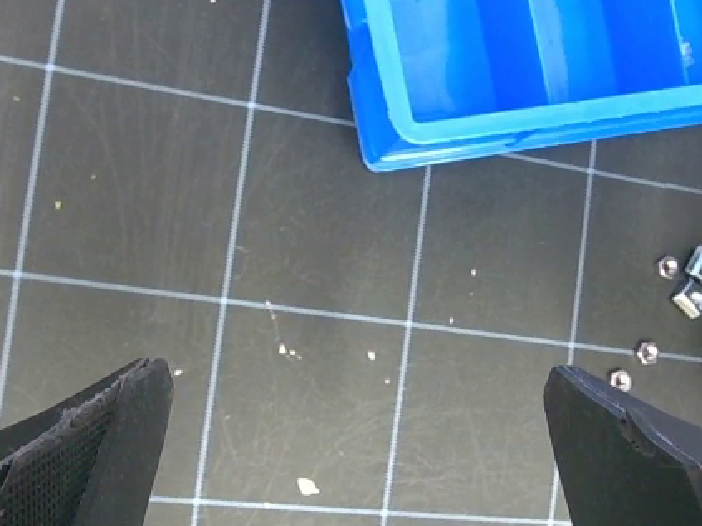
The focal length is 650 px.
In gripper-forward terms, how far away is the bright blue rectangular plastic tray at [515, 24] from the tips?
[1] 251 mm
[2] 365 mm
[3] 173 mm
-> 1
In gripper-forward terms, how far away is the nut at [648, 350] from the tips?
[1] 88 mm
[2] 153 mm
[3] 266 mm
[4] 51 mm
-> 2
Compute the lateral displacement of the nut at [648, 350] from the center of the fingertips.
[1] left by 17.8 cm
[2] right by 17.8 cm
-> 2
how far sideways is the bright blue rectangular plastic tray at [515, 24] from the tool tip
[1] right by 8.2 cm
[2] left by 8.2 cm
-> 1
